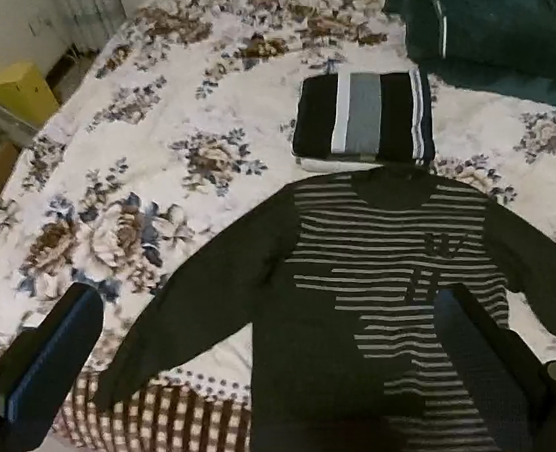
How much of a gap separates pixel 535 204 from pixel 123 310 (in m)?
0.90

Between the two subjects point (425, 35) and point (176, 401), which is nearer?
point (176, 401)

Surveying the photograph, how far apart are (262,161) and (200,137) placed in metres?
0.18

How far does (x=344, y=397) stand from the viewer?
604 mm

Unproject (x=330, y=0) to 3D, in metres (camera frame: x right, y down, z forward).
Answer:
(0.195, -0.803, 1.286)

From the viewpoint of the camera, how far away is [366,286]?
0.71 meters

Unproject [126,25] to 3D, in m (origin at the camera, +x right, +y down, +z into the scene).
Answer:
(-0.613, -0.785, 1.396)

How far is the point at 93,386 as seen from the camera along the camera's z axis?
0.65 m

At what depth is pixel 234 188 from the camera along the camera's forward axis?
34.58 inches

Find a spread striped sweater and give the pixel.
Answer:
(367, 313)

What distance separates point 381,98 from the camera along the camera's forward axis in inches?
34.26

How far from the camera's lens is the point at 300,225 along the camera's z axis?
789 millimetres

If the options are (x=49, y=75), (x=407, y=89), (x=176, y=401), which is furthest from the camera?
(x=49, y=75)

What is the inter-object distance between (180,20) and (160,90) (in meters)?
0.43

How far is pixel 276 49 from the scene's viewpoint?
116.0cm

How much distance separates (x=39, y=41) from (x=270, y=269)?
2133 mm

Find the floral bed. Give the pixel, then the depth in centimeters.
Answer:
[197, 89], 109.7 centimeters

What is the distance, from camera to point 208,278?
726 mm

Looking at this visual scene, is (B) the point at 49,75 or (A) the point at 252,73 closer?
(A) the point at 252,73

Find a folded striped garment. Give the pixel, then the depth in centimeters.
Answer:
(362, 125), 84.9 centimeters
